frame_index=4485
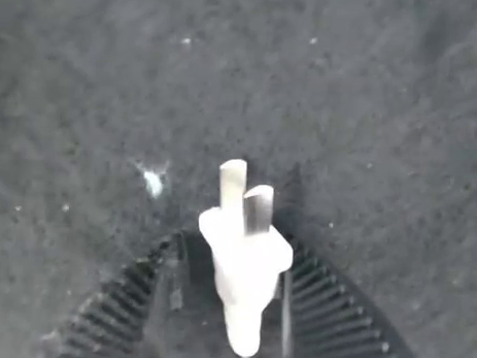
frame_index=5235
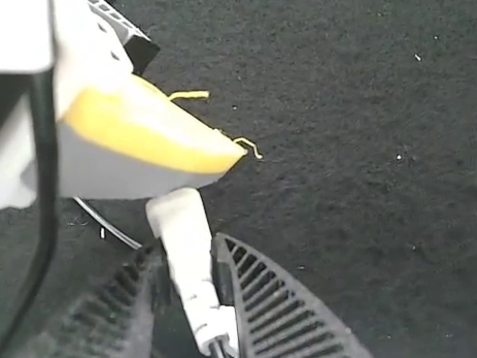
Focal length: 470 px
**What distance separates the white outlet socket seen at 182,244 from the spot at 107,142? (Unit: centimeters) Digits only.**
4.0

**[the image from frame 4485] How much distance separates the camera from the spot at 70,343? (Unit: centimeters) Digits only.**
8.7

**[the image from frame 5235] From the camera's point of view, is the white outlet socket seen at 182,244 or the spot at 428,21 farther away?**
spot at 428,21

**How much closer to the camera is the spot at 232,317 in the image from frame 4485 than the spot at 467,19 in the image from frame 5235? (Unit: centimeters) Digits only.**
16.1

